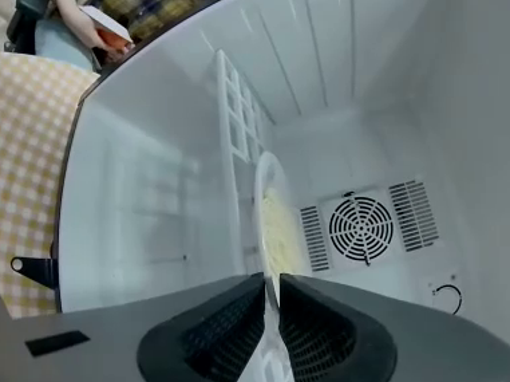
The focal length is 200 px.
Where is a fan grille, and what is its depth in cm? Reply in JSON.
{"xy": [362, 228], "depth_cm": 24.3}
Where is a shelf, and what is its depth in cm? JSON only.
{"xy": [234, 129], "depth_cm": 15.1}
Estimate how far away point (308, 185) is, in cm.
28.5
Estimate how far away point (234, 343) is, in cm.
7.1
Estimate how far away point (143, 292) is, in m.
0.20
